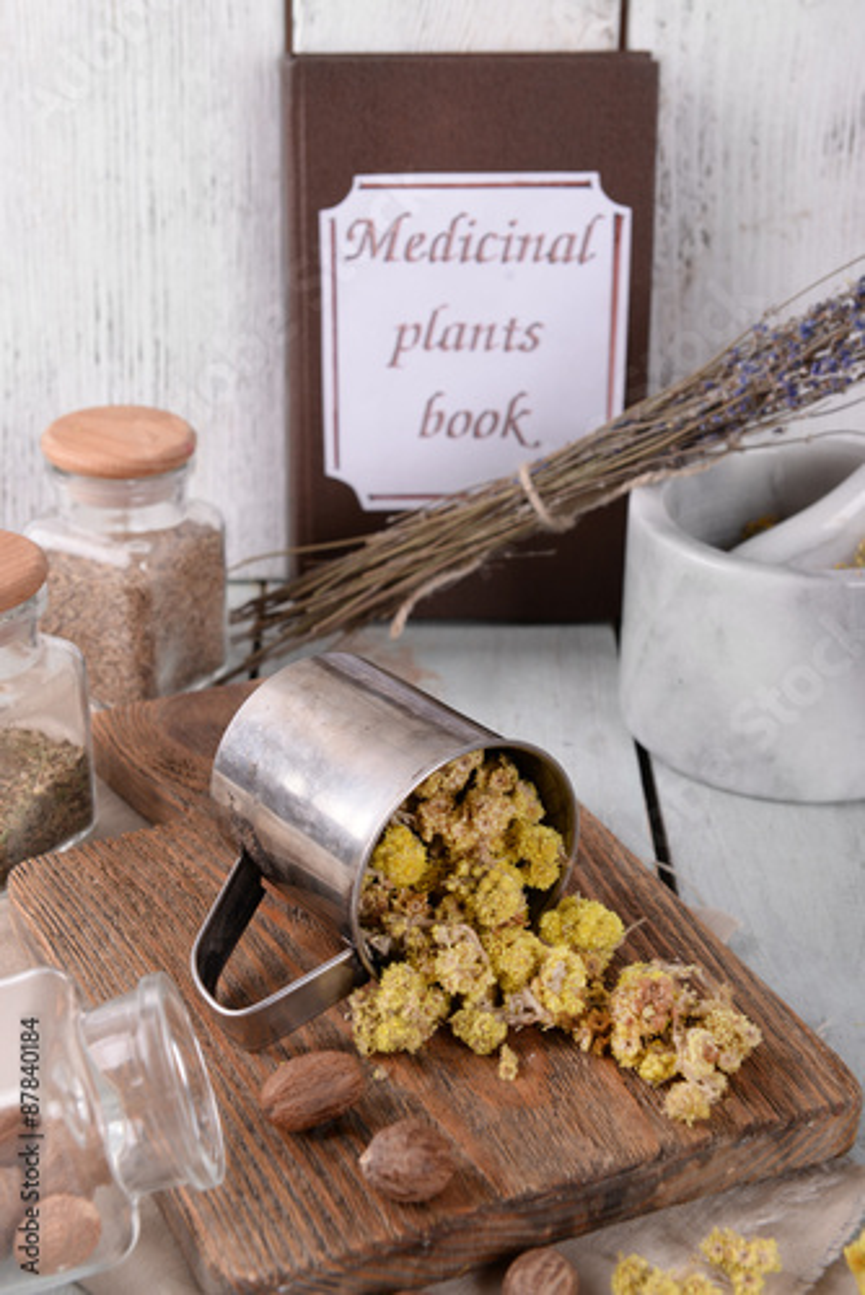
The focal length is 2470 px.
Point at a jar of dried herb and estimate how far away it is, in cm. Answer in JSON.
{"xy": [133, 552], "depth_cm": 79.7}
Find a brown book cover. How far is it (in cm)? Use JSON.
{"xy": [462, 141], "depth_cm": 82.1}
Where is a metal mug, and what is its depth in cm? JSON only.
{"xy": [332, 814], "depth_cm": 66.3}
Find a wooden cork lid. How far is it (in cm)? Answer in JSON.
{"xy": [117, 441], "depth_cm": 78.7}
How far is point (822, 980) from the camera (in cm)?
70.9
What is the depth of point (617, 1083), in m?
0.653
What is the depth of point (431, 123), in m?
0.820
